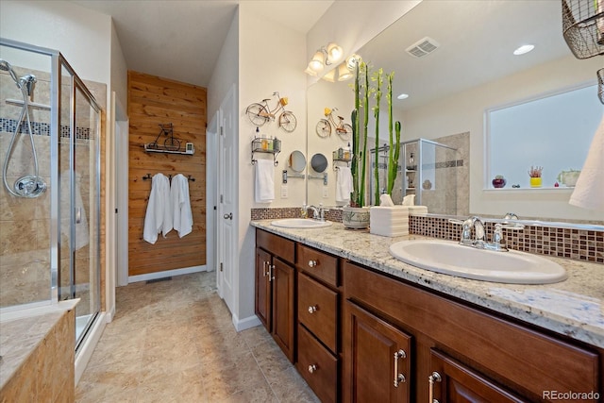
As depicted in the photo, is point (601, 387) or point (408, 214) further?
point (408, 214)

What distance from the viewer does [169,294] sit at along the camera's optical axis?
259cm

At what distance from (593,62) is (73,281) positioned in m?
2.86

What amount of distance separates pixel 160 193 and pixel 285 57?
222cm

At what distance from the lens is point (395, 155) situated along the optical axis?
4.63ft

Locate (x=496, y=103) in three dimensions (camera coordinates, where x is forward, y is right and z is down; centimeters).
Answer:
(98, 80, -40)

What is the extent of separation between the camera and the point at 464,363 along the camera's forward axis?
1.92ft

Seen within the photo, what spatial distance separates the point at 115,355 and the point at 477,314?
2.11 metres

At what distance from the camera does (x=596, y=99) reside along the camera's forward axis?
748 mm

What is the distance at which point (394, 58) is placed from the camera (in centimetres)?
146

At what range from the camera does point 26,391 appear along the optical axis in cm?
79

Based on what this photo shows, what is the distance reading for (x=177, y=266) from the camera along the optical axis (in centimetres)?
322

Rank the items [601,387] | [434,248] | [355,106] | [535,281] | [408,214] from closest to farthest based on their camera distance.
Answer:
[601,387], [535,281], [434,248], [408,214], [355,106]

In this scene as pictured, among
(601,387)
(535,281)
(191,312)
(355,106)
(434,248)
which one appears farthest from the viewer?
(191,312)

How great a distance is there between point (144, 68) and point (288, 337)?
3.40 metres

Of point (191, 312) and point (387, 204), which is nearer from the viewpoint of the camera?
point (387, 204)

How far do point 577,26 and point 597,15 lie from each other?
10 cm

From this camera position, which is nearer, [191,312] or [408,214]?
[408,214]

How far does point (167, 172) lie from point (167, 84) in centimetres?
118

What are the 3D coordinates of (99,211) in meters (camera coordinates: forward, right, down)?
(2.05, -1.74, 0.09)

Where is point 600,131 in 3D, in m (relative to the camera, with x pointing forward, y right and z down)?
(0.55, 0.68, -0.16)

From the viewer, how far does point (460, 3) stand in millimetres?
1144

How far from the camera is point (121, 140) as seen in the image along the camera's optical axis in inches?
110
